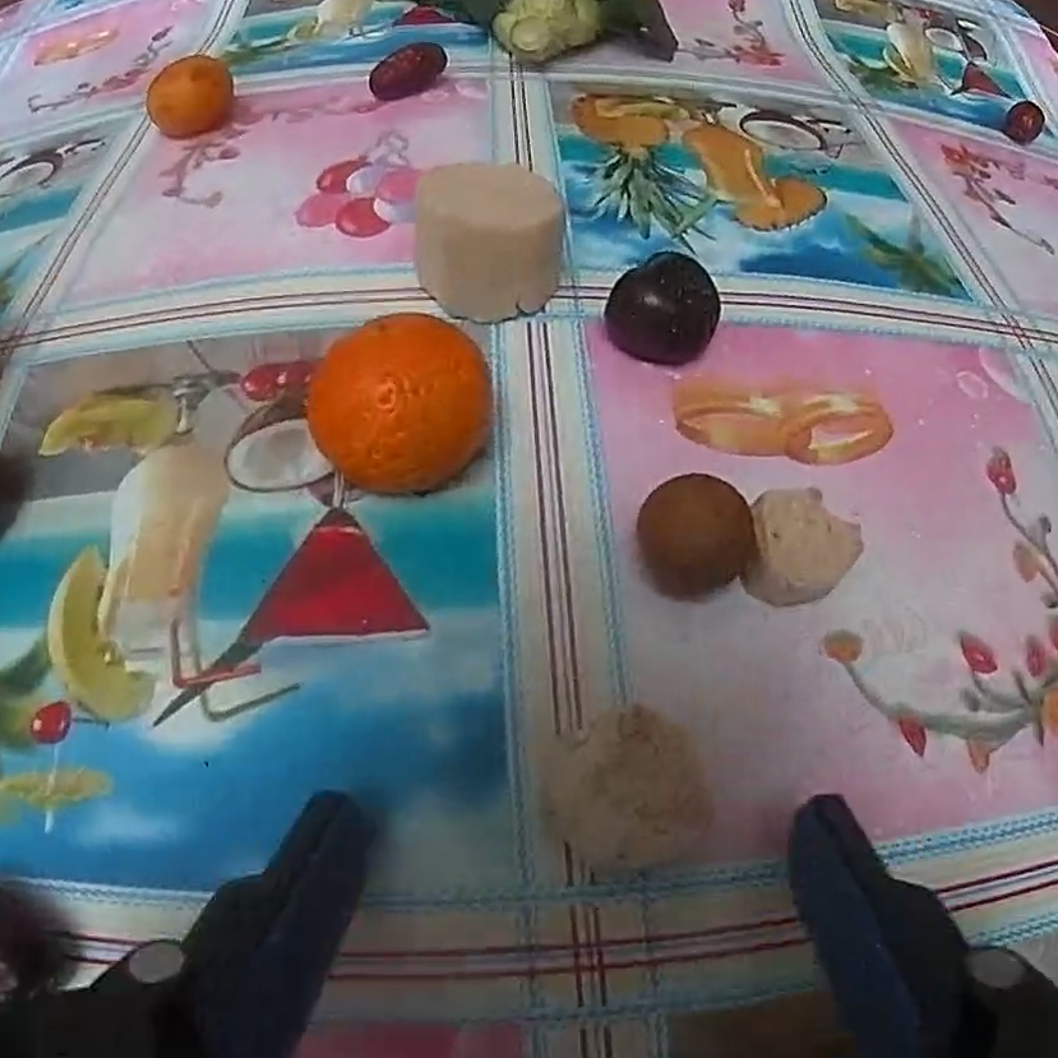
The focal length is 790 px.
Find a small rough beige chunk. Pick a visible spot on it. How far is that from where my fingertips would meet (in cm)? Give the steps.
Where the fingertips would meet: pixel (574, 809), depth ≈ 13.1 cm
Small rough beige chunk: pixel (628, 799), depth ≈ 11.1 cm
Forward = object depth − fingertip depth = 11.1 − 13.1 = -2.0 cm
Right of the fingertips ≈ 0.8 cm
Down from the fingertips ≈ -0.7 cm
Total distance = √(forward² + right² + down²) = √((-2.0)² + 0.8² + (-0.7)²) = 2.3 cm
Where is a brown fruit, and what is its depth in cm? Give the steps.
Pixel: (692, 537)
Edges: (675, 476), (714, 592)
Apparent size = √((714 − 675)² + (592 − 476)²) = 122 px
True size ≈ 2.2 cm
Depth = focal length × true size / apparent size = 790 × 2.2 / 122 = 14.2 cm
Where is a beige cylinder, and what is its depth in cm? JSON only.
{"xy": [488, 238], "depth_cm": 15.4}
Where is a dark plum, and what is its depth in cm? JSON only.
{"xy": [660, 308], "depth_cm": 16.0}
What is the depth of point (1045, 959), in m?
0.117
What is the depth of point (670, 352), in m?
0.169
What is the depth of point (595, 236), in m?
0.197
